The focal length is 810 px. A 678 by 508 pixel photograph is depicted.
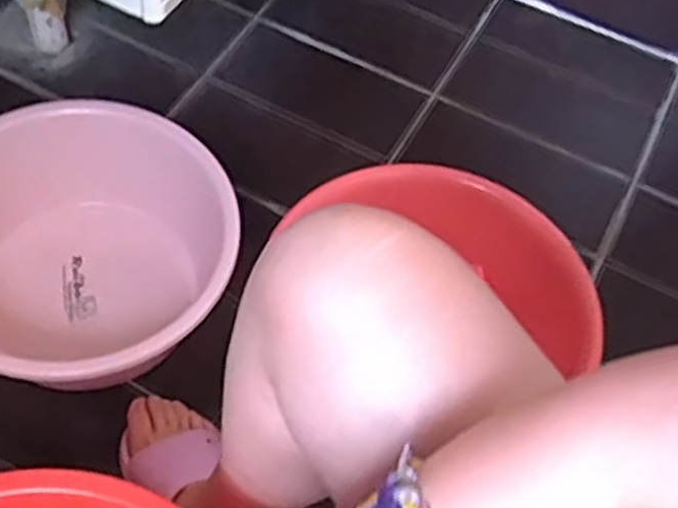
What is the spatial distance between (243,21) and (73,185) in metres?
0.48

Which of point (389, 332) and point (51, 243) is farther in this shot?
point (51, 243)

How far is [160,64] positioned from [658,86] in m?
0.71

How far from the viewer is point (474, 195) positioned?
933mm

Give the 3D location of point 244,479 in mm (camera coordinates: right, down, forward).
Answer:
(-71, 168, 595)

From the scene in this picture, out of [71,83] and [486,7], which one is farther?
[486,7]

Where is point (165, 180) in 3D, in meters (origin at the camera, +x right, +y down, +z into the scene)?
(-0.202, -0.085, 0.934)

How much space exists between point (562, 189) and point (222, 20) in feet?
1.92

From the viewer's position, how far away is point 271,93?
1.31 m

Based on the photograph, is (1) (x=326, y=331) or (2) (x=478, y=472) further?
(1) (x=326, y=331)

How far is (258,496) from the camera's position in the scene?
60.4 centimetres

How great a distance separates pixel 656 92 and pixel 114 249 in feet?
2.58

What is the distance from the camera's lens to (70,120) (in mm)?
896

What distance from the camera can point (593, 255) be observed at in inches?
42.03

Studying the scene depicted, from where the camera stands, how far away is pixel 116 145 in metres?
0.91

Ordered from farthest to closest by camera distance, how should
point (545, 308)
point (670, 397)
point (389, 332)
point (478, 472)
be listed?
point (545, 308) > point (389, 332) > point (478, 472) > point (670, 397)

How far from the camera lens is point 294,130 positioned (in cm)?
113.0

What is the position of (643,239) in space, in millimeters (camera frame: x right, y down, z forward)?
(399, -18, 1108)

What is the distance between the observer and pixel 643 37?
4.146ft

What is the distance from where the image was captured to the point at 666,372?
315 millimetres

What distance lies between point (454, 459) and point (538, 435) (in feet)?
0.12

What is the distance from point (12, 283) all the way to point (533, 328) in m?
0.59

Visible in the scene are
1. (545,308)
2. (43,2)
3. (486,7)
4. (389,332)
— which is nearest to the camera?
(389,332)
